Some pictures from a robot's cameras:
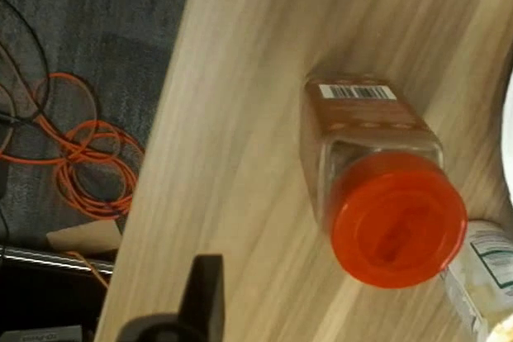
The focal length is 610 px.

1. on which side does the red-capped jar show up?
right
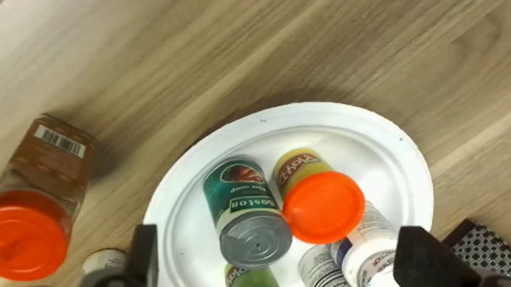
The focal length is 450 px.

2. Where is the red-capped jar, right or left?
left
